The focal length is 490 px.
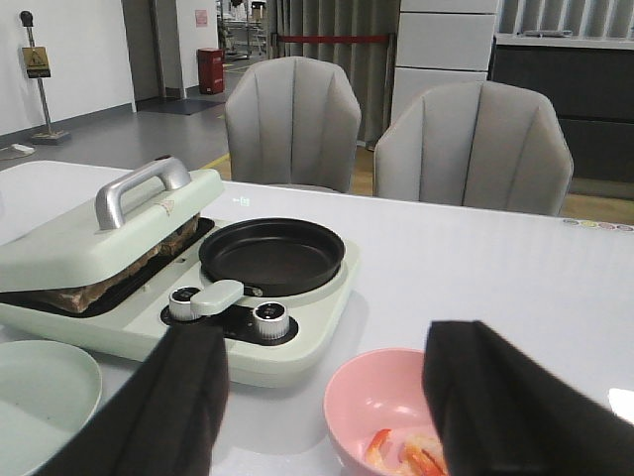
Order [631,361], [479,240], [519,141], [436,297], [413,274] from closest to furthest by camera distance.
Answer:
1. [631,361]
2. [436,297]
3. [413,274]
4. [479,240]
5. [519,141]

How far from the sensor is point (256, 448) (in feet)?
1.312

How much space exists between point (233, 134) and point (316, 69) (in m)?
0.385

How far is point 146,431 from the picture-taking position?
72mm

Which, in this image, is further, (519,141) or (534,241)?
(519,141)

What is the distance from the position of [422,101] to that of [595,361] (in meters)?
0.925

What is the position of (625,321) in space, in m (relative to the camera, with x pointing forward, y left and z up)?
(0.579, -0.366, -0.112)

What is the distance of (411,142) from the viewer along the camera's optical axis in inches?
51.16

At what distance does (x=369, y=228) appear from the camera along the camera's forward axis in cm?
80.3

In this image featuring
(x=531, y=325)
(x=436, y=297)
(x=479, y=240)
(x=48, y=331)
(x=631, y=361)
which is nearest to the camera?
(x=48, y=331)

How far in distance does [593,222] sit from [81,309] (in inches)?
31.41

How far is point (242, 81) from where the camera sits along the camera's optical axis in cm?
175.1

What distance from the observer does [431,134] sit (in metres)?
1.309

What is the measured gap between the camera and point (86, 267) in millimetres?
429

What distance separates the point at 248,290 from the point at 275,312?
0.064 m

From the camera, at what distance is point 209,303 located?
409mm

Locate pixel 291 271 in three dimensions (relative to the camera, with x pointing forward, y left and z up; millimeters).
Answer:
(547, 25, -50)

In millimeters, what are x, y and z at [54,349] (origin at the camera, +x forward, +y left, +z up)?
(474, 250, -118)

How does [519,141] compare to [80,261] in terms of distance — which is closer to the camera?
[80,261]

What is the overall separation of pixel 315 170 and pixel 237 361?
147.7cm

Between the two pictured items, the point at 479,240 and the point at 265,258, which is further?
the point at 479,240

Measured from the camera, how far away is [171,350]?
0.093 metres

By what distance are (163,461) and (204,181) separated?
1.771 feet
